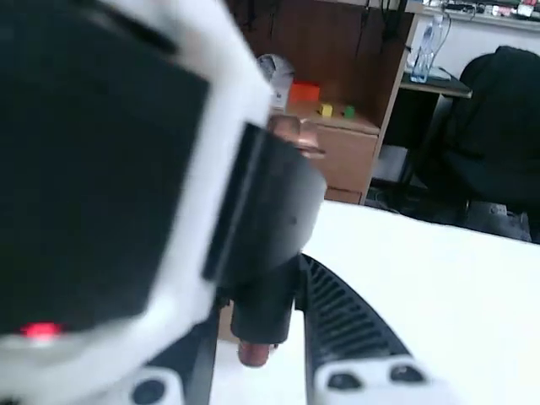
**Question:** Which of the two, the spot at pixel (515, 75) or the spot at pixel (372, 148), is further from the camera?
**Answer:** Ranking the spot at pixel (515, 75) and the spot at pixel (372, 148) by depth, the farther comes out as the spot at pixel (515, 75).

**Question:** Please compare the spot at pixel (472, 32) and the spot at pixel (423, 263) and say which is nearer to the camera.
**Answer:** Comparing the spot at pixel (472, 32) and the spot at pixel (423, 263), the smaller distance from the camera belongs to the spot at pixel (423, 263).

**Question:** Measure how far the spot at pixel (423, 263) and the spot at pixel (472, 32) are from each other. (in cm)
**Answer:** Straight-line distance, the spot at pixel (423, 263) to the spot at pixel (472, 32): 191 cm.

